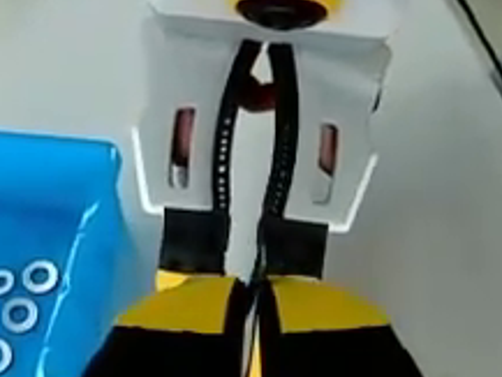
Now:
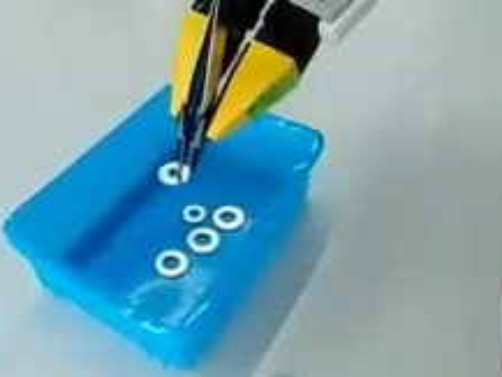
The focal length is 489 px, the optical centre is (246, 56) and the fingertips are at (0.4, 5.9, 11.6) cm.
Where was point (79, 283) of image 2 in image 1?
out of view
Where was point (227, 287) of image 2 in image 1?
[59, 372]
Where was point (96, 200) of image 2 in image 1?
out of view
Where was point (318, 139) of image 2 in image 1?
[113, 151]
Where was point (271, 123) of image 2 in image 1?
[58, 144]
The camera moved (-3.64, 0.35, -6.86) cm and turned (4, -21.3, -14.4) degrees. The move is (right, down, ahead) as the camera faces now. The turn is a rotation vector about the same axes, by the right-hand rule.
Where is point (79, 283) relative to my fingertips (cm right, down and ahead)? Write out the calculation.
Match in image 1: out of view, so can't triangulate
Depth by eye ≈ 20.4 cm
Right of the camera ≈ -7.9 cm
Down from the camera ≈ 10.8 cm
Offset = (right, down, depth) - fingertips = (-7.9, 10.8, 20.4) - (0.4, 5.9, 11.6) = (-8.3, 4.9, 8.8) cm
Would the fingertips close on that exact spot? no
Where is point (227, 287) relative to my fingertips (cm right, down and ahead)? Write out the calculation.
Match in image 1: (59, 372)
Lens distortion: too large to triangulate
Depth by eye ≈ 22.2 cm
Right of the camera ≈ -0.9 cm
Down from the camera ≈ 11.5 cm
Offset = (right, down, depth) - fingertips = (-0.9, 11.5, 22.2) - (0.4, 5.9, 11.6) = (-1.3, 5.6, 10.6) cm
Would the fingertips close on that exact spot? no
